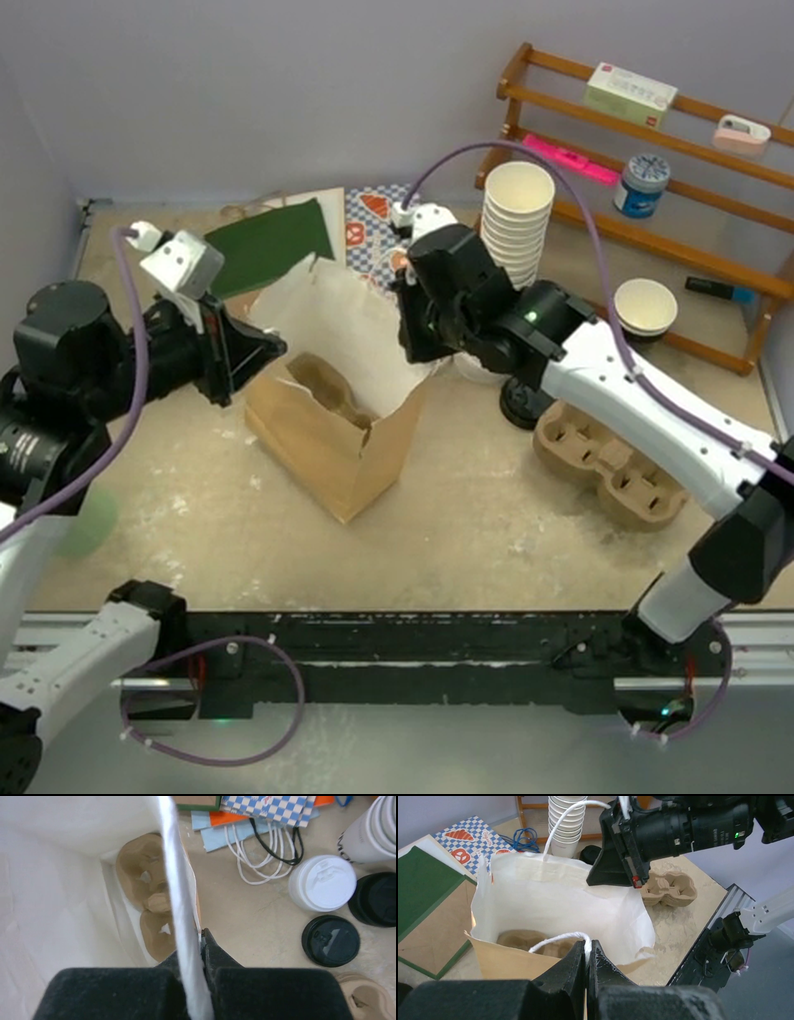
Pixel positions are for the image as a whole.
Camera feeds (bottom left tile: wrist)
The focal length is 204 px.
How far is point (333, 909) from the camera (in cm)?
32.0
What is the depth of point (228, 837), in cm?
37.1
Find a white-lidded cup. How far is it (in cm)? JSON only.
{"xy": [322, 882], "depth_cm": 31.1}
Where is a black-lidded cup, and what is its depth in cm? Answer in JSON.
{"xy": [330, 941], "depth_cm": 33.9}
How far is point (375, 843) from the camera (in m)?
0.246
